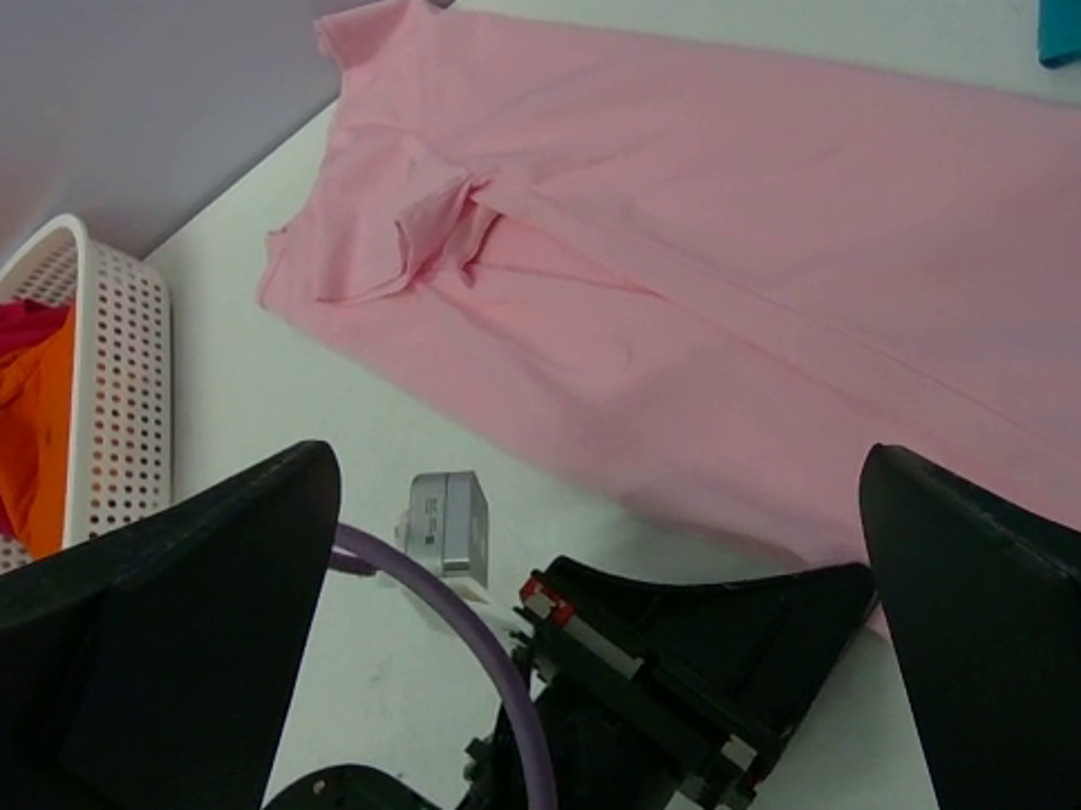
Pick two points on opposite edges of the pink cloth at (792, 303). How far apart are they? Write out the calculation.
Physical size ≈ 21.5 cm
Edges: (751, 543), (834, 63)
Apparent size = sqrt((834 - 751)^2 + (543 - 63)^2) = 487 px
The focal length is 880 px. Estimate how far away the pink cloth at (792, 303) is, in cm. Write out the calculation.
Distance from the camera = focal length * physical size / apparent size = 880 * 21.5 / 487 = 38.9 cm
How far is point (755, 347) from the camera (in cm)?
38.9
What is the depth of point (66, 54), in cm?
57.9
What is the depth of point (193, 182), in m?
0.73
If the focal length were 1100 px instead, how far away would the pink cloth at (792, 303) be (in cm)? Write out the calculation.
Distance from the camera = focal length * physical size / apparent size = 1100 * 21.5 / 487 = 48.6 cm
